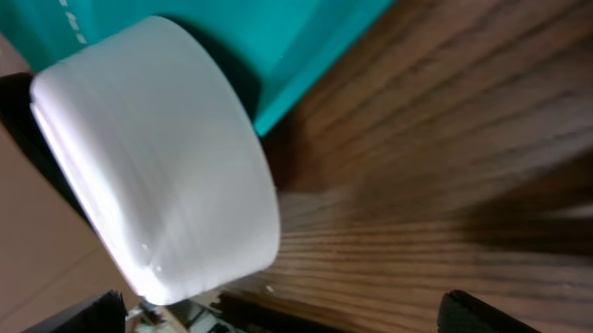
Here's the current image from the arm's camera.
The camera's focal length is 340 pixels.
<question>gap between jaw tips and the teal tray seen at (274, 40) (centimetres)? A rough figure will do. Say it as you would aloud.</question>
<answer>eight centimetres</answer>
